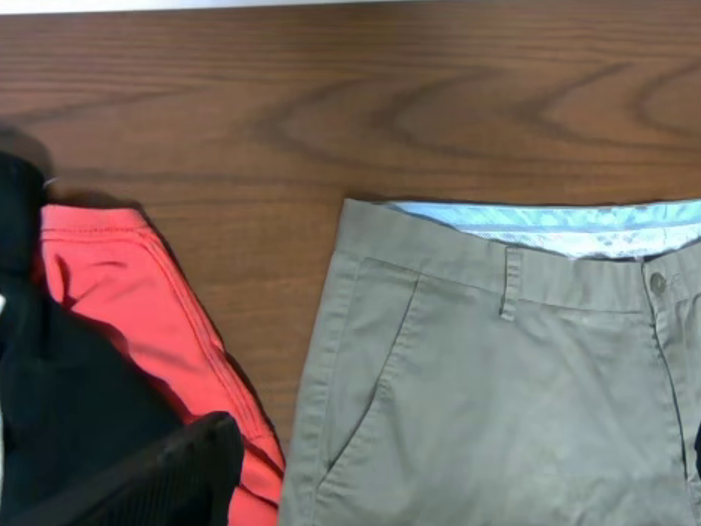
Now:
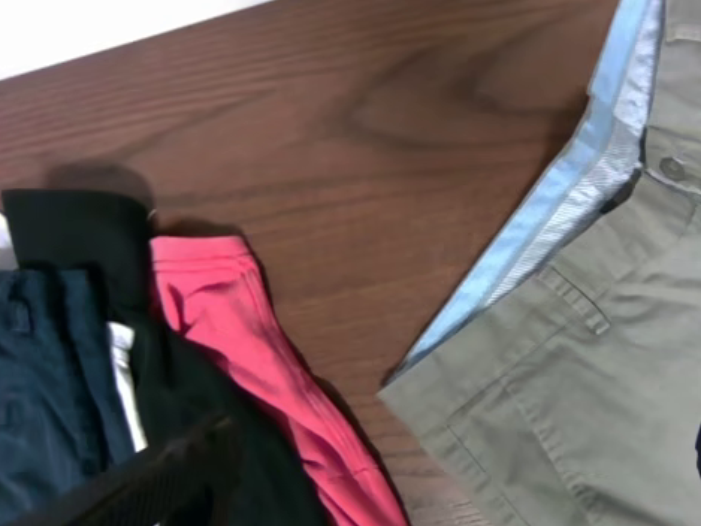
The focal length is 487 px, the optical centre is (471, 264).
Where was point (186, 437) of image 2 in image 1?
on the gripper
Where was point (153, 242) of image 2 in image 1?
[45, 210]
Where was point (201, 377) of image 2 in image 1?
[82, 350]
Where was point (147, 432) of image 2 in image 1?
[3, 405]
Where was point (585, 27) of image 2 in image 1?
[490, 89]
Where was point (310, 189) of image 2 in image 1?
[227, 183]
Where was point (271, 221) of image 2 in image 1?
[182, 208]
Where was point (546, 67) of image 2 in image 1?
[455, 115]
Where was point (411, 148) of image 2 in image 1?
[330, 162]
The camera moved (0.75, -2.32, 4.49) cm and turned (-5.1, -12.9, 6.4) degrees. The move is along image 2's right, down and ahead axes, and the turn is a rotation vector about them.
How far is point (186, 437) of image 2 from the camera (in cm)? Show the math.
In image 1: it moves with the camera, so can't triangulate
Estimated depth ≈ 7.9 cm
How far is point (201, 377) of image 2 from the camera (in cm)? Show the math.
In image 1: (82, 350)
Lens distortion: small
Without the rotation = (82, 350) rotated by (5.1, 12.9, -6.4) degrees = (248, 329)
Parallax in y = 329 - 377 = -48 px
Pixels from centre = 329 - 264 = 65 px
Depth = (focal length × move down - pixels from centre × move ahead) / parallax = (487 × (-2.32) - 65 × 4.49) / (-48) = (-1129.84 - 291.85) / (-48) = -1421.69 / (-48) = 29.6 cm
